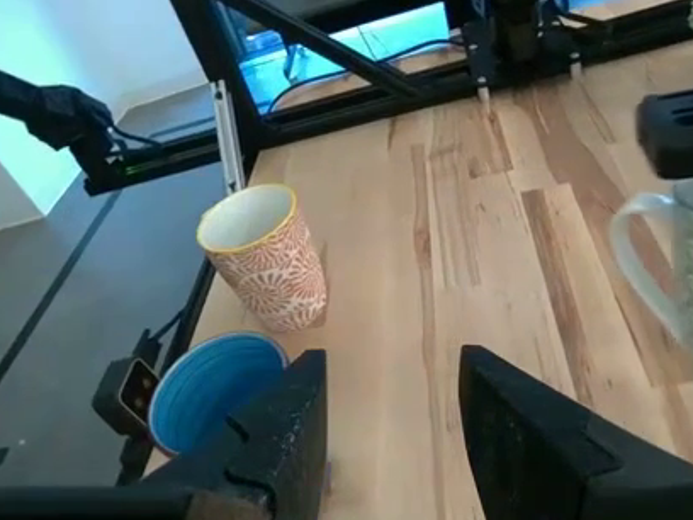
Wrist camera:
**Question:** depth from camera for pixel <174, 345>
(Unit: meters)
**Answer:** Around 0.505m

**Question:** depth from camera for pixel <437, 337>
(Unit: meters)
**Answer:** Around 0.424m

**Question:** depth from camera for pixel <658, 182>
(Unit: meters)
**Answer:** Around 0.476m

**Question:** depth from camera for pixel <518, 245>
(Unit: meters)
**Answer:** Around 0.470m

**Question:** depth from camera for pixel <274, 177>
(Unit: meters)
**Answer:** Around 0.697m

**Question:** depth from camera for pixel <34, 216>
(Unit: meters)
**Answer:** Around 3.052m

